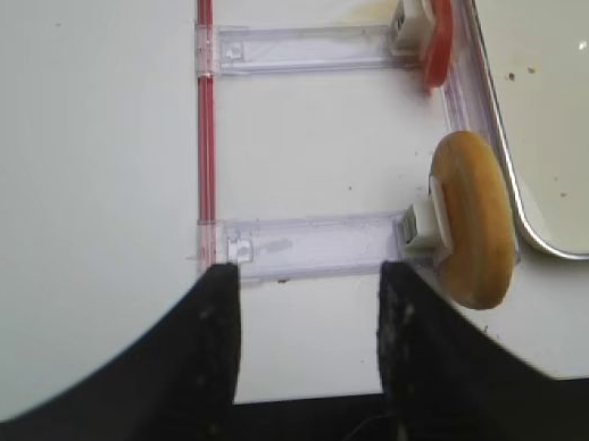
distance from camera to the spot at column 363, row 5? Give it in millimetres.
Answer: 391 millimeters
If you stretched a string from the spot at column 395, row 315 straight to the spot at column 126, row 18, how long would it be? Give it in millimetres.
Answer: 350 millimeters
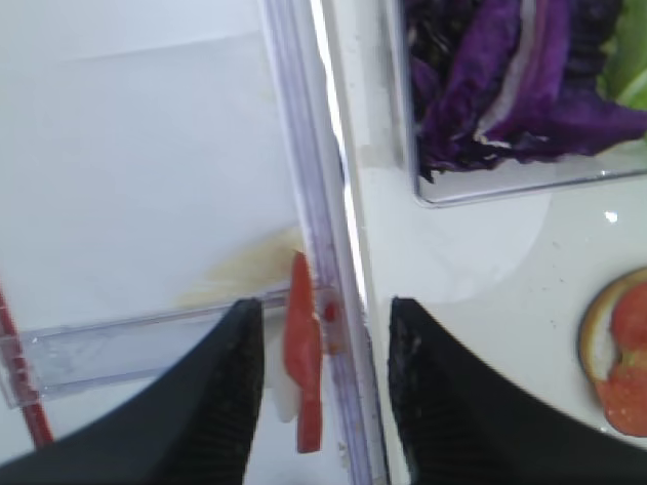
distance from camera to the spot at column 325, row 85? Give it in millimetres.
Answer: 234 millimeters
If you stretched a string from the spot at column 576, row 443 straight to the spot at column 493, row 396, how long would it be? Give it in millimetres.
Answer: 15 millimeters
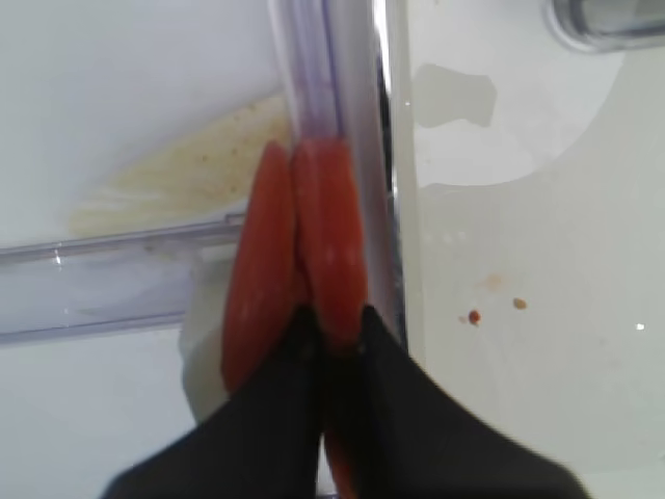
distance from camera to the spot at column 49, row 142? Give it in millimetres.
Answer: 139 millimeters
If you stretched a string from the spot at column 556, row 192 straight to the spot at column 322, row 283, how long would it be? Give it in millimetres.
Answer: 86 millimeters
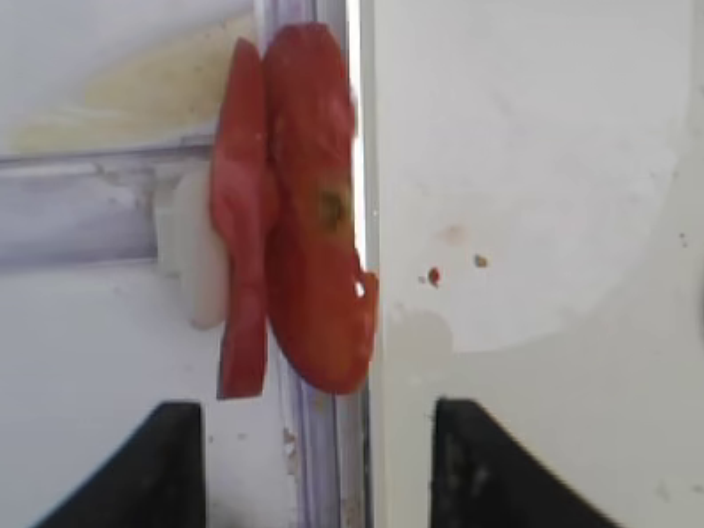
distance from camera to the spot at column 263, row 186? Give it in millimetres.
Answer: 203 millimeters
If you stretched a string from the spot at column 641, row 31 straight to the spot at column 263, row 186, how long would it be? Give it in millimetres.
Answer: 126 millimeters
